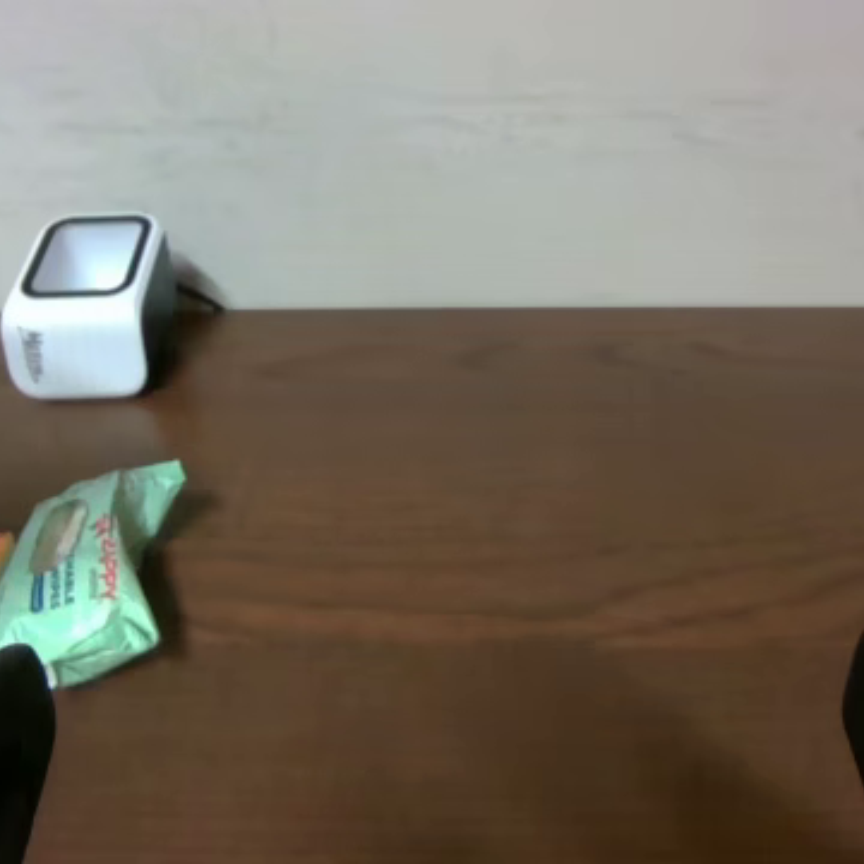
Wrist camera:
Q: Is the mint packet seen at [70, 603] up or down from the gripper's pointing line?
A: down
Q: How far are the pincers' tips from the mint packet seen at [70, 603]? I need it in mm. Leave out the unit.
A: 243
